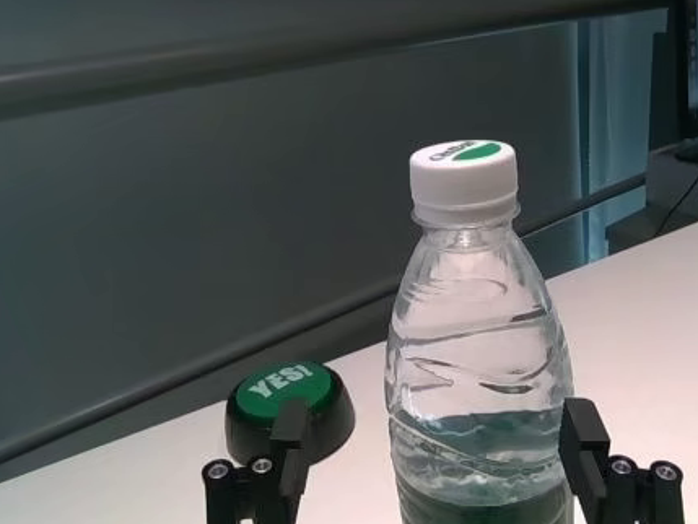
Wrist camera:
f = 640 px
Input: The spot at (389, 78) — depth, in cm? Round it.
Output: Depth: 111 cm.
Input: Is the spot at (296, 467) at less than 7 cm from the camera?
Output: no
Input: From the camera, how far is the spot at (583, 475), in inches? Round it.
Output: 6 in.
